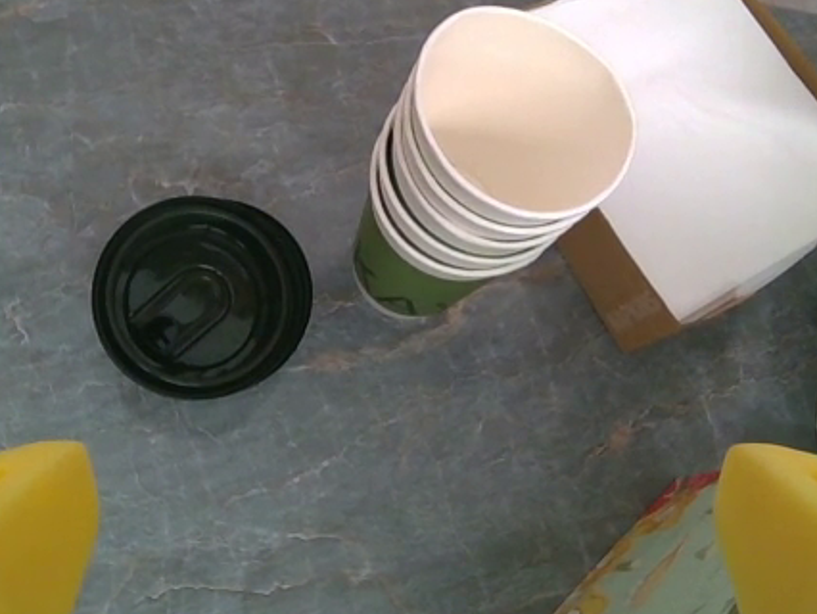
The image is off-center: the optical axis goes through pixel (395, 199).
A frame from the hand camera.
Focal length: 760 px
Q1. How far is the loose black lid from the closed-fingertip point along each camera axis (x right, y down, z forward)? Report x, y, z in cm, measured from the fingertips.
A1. (-9.0, 0.9, 25.0)

